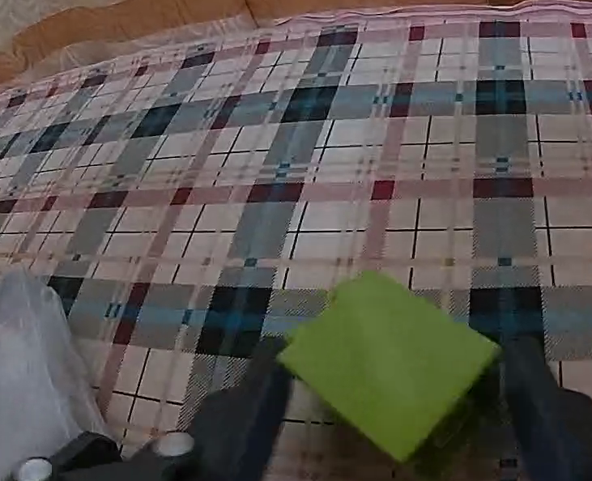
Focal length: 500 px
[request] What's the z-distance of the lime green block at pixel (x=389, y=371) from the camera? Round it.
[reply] 10 cm
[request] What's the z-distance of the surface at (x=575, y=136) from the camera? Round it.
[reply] 16 cm
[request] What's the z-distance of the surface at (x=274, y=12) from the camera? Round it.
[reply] 28 cm
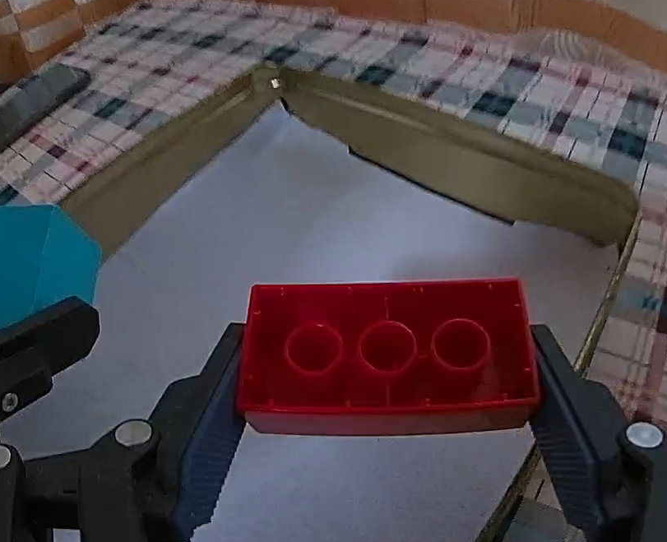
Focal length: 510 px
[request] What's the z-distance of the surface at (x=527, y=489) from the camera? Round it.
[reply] 15 cm
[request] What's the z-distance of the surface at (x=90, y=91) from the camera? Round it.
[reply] 37 cm
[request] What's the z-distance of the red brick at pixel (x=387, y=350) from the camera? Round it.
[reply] 11 cm
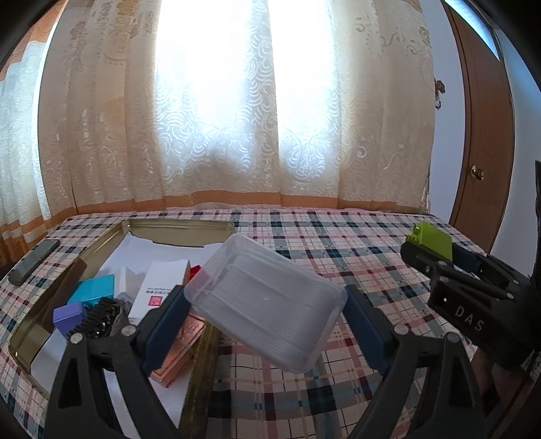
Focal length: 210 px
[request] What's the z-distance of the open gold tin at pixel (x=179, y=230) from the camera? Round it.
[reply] 30 cm
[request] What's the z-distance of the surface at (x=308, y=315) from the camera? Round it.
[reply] 10 cm
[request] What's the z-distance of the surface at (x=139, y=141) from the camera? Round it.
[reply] 37 cm
